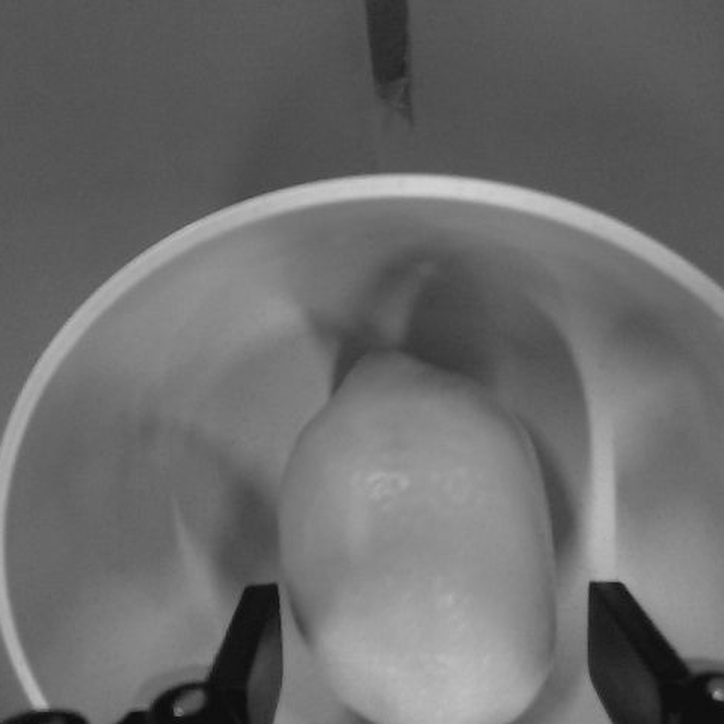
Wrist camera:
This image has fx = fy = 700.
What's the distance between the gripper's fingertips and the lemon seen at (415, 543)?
3.4cm

